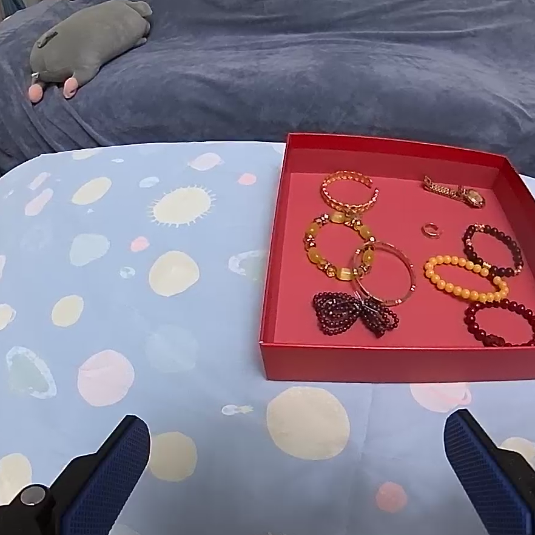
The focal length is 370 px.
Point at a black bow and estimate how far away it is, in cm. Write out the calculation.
Position in the image: (338, 310)
Endpoints: (316, 312), (397, 317)
Size in pixels = sqrt((397 - 316)^2 + (317 - 312)^2) = 81 px
Actual size ≈ 5.9 cm
Depth = focal length * actual size / size in pixels = 370 * 5.9 / 81 = 27.0 cm
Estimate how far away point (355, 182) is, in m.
0.37
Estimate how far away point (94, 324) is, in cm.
27.1
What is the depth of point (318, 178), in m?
0.37
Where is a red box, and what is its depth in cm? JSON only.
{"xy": [395, 174], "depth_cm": 36.8}
